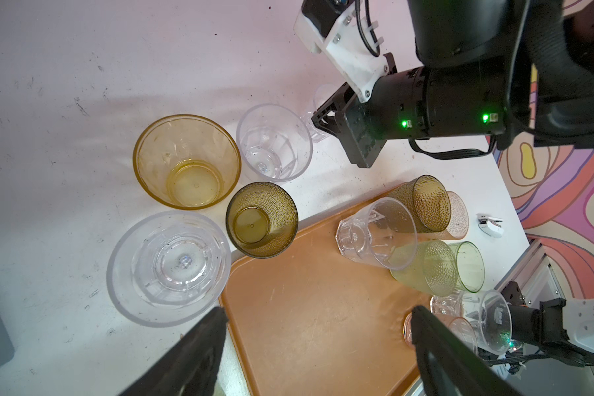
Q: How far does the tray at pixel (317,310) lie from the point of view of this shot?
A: It's about 0.306 m away.
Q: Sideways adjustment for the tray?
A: Estimate: 0.002 m right.
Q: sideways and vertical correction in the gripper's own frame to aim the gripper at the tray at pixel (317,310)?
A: You'd move 0.002 m right and 0.182 m down.
